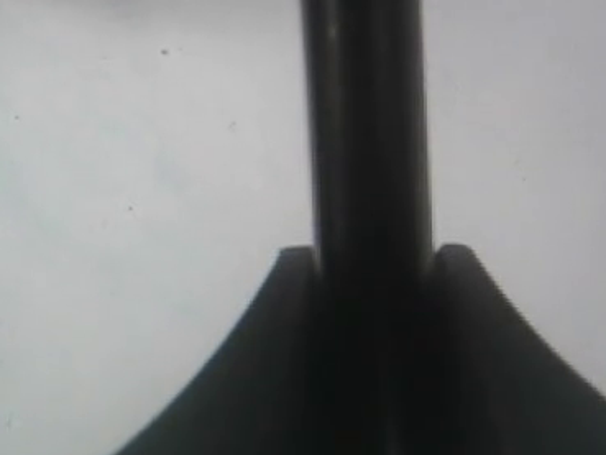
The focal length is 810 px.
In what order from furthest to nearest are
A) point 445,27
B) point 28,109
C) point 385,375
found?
1. point 28,109
2. point 445,27
3. point 385,375

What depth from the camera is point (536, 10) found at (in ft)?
0.667

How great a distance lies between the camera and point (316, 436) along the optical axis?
78 millimetres

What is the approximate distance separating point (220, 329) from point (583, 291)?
4.27 inches

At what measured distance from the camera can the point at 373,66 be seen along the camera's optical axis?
0.101 meters

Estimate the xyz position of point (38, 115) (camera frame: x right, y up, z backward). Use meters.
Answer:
(-0.080, 0.034, -0.250)

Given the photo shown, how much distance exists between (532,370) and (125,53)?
0.182 m

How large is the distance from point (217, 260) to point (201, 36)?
0.067 meters

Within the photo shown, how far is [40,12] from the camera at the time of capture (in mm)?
239

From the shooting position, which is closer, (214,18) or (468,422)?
(468,422)

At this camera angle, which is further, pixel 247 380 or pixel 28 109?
pixel 28 109

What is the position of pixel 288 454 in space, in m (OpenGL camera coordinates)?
(-0.001, -0.020, -0.075)

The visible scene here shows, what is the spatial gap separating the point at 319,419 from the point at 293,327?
0.69 inches

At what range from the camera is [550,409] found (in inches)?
2.99

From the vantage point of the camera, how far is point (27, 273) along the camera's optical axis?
268 millimetres

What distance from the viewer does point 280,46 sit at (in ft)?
0.733

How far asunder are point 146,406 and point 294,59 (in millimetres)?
123

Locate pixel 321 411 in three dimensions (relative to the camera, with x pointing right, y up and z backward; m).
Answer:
(0.002, -0.018, -0.082)

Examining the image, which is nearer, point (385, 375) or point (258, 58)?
point (385, 375)

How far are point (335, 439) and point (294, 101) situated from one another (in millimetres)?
160

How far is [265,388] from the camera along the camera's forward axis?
0.085 meters

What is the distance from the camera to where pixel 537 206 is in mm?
219

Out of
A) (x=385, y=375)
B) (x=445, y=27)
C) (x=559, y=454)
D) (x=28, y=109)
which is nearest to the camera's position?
(x=559, y=454)
